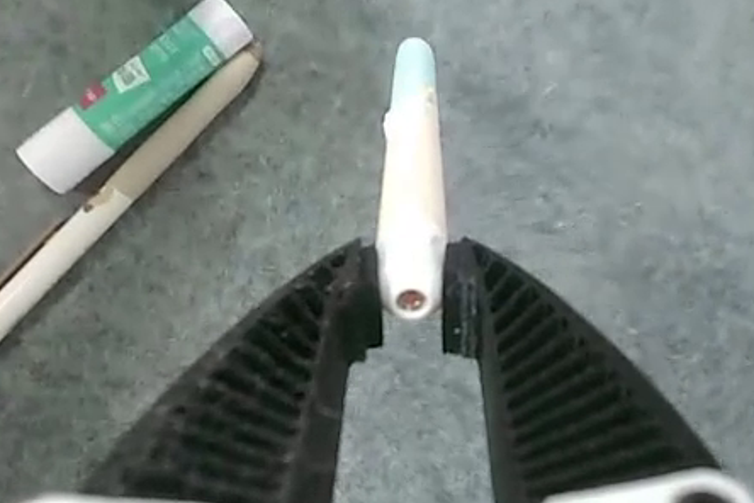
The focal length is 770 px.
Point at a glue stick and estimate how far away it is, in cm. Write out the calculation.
Pixel: (116, 106)
Opposite edges: (35, 175), (233, 11)
Size in the image = sqrt((233 - 35)^2 + (175 - 11)^2) = 257 px
Physical size: about 7.8 cm
Distance from the camera = focal length * physical size / size in the image = 770 * 7.8 / 257 = 23.4 cm
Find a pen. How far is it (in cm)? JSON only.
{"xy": [38, 271], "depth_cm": 24.2}
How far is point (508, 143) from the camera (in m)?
0.285
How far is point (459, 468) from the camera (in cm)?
27.0
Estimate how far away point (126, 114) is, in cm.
24.3
